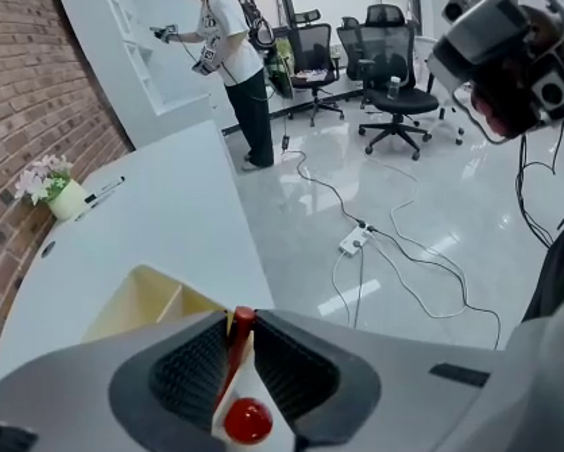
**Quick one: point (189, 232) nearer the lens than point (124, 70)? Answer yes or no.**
yes

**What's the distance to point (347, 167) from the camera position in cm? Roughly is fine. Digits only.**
154

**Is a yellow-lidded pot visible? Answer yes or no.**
no

